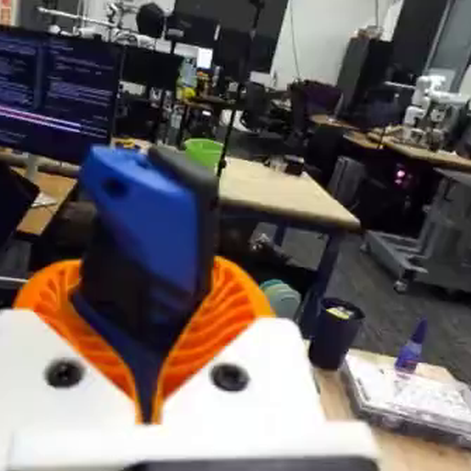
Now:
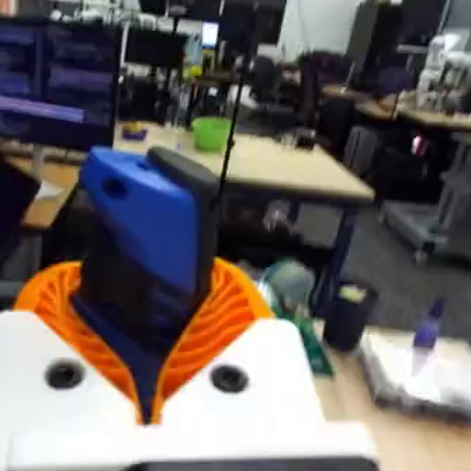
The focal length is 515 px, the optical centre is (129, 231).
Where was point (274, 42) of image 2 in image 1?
[267, 70]
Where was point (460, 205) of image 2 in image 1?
[441, 238]
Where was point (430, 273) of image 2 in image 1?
[410, 302]
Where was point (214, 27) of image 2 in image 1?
[209, 52]
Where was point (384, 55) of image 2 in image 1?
[372, 90]
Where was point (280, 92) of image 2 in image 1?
[270, 118]
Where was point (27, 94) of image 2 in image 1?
[25, 104]
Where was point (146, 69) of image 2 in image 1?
[141, 88]
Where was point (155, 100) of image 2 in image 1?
[148, 119]
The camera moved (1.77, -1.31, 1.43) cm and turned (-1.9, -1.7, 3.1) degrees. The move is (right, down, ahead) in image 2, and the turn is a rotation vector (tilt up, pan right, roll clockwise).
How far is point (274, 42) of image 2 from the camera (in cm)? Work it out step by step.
Same point in image 1: (267, 70)
Lens distortion: small
With the camera's turn undone = (267, 70) rotated by (1.9, 1.7, -3.1) degrees = (276, 42)
Disparity in x = 276 - 274 = 2 px, too small to triangulate
Depth by eye ~ 565.3 cm
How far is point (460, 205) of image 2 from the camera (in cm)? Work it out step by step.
Same point in image 1: (441, 238)
Lens distortion: small
With the camera's turn undone = (441, 238) rotated by (1.9, 1.7, -3.1) degrees = (462, 203)
Disparity in x = 462 - 460 = 2 px, too small to triangulate
Depth by eye ~ 317.5 cm
